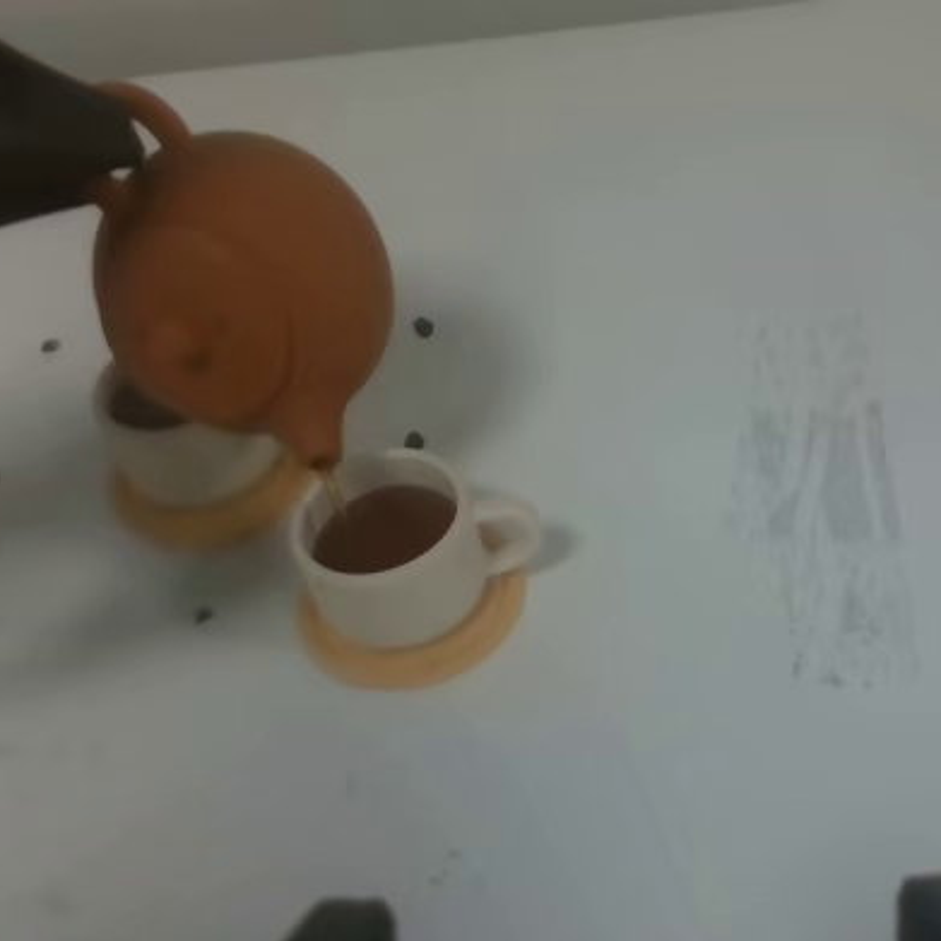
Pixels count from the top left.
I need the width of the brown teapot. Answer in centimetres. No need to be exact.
8 cm
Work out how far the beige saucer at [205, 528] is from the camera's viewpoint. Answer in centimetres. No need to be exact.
50 cm
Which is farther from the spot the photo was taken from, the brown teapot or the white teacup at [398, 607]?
the white teacup
